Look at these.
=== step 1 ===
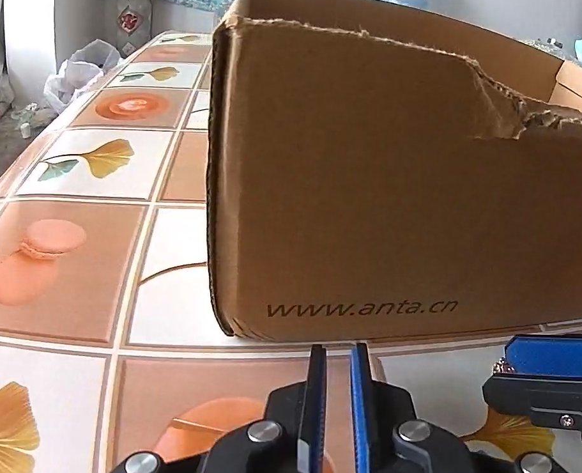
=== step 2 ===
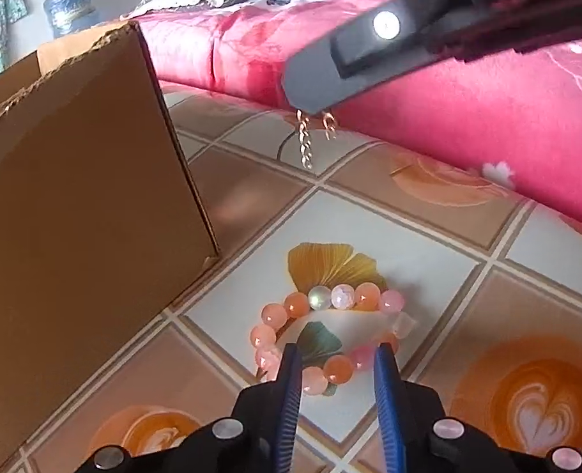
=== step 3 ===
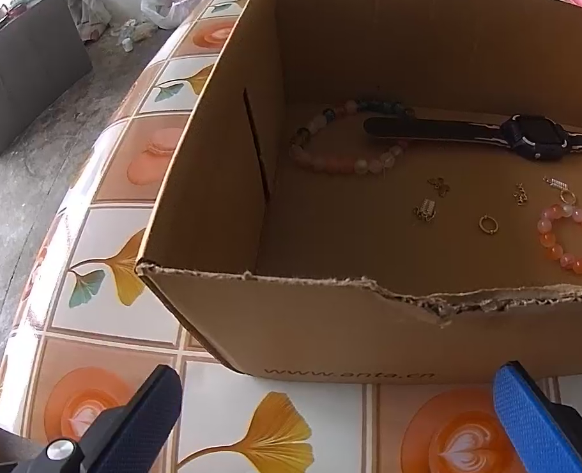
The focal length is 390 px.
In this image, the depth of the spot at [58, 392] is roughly 193 mm.
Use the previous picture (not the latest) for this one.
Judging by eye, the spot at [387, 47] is 77 mm from the camera.
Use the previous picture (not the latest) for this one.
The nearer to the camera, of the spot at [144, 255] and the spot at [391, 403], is the spot at [391, 403].
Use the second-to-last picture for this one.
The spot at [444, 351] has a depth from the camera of 126 mm.
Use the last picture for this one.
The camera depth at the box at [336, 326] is 112 mm.
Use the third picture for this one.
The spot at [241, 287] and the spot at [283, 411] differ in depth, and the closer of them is the spot at [241, 287].
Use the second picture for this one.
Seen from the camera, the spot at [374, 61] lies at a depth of 85 mm.
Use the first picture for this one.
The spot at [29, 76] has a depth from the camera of 1360 mm.
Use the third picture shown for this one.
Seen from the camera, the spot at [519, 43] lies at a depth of 228 mm.
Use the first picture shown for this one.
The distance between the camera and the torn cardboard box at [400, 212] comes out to 109 mm.
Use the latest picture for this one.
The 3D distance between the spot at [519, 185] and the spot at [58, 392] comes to 330 mm.
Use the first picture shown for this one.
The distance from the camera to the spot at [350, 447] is 121 mm.
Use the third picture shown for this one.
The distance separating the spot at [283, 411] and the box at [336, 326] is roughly 91 mm.
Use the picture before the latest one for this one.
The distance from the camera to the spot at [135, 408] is 135 mm.
